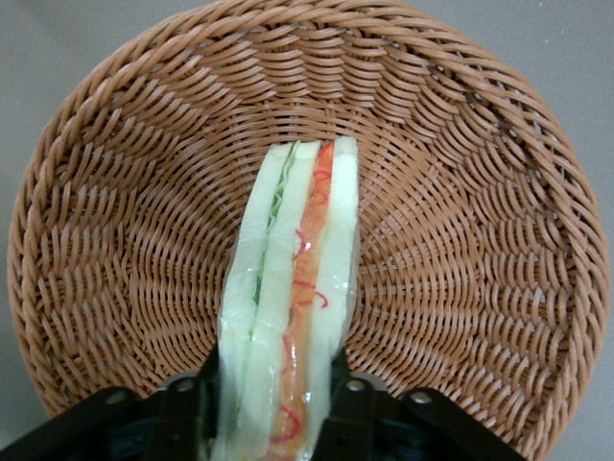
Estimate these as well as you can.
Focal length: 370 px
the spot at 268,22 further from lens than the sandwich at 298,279 yes
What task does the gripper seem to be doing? Picking up or placing a sandwich
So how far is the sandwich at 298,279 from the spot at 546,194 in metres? Somewhere around 0.120 m.
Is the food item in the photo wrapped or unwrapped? It is wrapped in clear plastic.
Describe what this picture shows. A plastic-wrapped sandwich with green and orange-red fillings is between black gripper fingers, above a round woven basket on a grey surface.
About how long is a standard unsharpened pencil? A standard unsharpened pencil is about 19 centimetres long.
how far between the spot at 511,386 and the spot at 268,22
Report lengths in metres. Looks like 0.219 m.
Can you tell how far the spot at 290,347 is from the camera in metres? Looks like 0.128 m.
